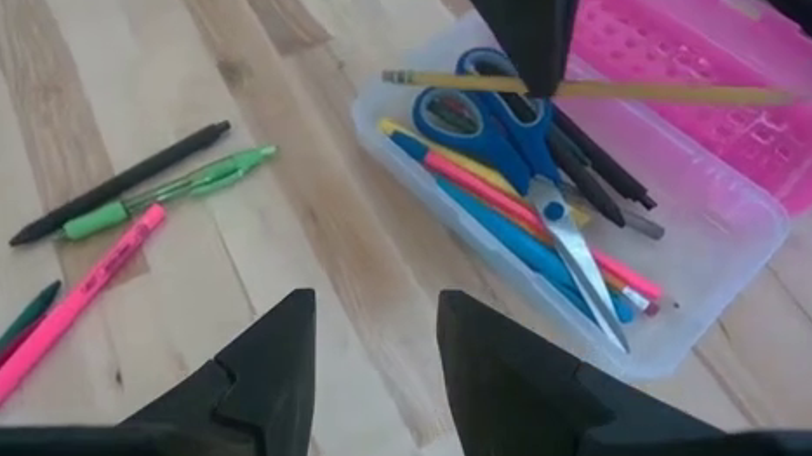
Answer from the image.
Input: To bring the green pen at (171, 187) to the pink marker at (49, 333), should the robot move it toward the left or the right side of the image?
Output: left
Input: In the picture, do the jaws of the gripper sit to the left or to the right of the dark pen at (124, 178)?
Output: right
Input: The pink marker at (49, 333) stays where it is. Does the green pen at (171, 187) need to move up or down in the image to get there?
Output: down
